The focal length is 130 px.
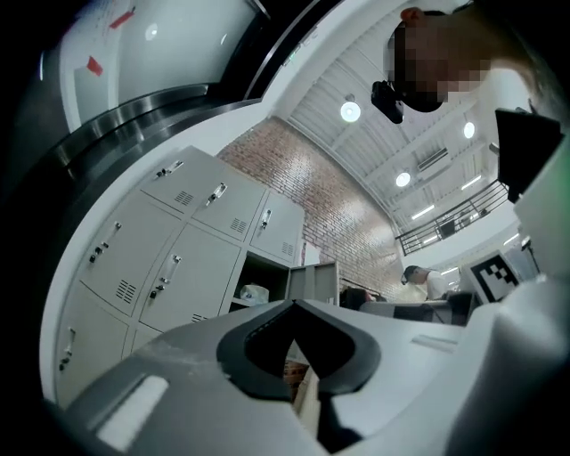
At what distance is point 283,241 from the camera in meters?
0.740

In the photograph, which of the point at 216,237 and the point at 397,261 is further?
the point at 397,261

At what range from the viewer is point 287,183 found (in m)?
1.741

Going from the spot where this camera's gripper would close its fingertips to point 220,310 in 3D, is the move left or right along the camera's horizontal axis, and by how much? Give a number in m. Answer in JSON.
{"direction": "left", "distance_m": 0.254}

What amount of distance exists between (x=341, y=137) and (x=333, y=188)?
7.537 ft

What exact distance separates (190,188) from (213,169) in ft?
0.650

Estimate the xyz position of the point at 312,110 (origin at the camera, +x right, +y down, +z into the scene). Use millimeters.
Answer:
(720, -3445, 3105)

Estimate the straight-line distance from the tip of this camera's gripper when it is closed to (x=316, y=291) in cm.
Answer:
49.2

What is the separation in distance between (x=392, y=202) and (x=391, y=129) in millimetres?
2785

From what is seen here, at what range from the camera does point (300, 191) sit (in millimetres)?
1832

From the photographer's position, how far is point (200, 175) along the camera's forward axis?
61.8cm

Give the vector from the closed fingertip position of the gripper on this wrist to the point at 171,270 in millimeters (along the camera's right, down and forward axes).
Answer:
(-424, 92, 275)

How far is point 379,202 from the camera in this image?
466.7cm

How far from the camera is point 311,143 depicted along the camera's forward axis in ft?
10.863

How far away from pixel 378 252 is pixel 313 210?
1859 mm

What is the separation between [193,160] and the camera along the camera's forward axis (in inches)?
24.72

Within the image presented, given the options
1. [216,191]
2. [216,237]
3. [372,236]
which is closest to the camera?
[216,237]

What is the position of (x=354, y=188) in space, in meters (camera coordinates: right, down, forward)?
(1.945, -1.194, 3.539)

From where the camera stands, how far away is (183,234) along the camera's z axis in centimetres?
46.2

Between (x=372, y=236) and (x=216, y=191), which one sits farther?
(x=372, y=236)

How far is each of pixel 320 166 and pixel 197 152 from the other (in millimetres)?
2594

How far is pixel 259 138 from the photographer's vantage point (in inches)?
77.16

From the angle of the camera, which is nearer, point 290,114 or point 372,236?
point 372,236

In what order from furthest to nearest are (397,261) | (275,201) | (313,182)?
(397,261)
(313,182)
(275,201)

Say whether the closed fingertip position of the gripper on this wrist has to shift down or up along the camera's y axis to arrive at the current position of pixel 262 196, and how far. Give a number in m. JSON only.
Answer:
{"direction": "up", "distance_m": 0.260}

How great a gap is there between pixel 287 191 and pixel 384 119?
4089 mm

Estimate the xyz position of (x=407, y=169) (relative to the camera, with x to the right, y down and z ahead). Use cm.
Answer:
(424.6, -213.2, 357.3)
